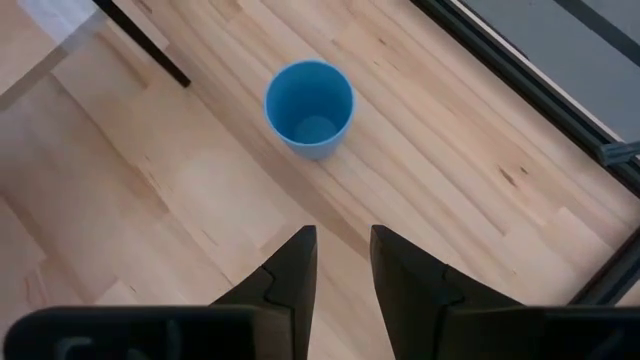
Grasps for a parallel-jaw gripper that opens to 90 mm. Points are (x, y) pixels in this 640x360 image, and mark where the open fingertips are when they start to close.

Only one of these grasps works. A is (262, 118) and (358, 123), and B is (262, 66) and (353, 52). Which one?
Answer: A

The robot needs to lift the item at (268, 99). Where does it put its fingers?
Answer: [[263, 121], [359, 106]]

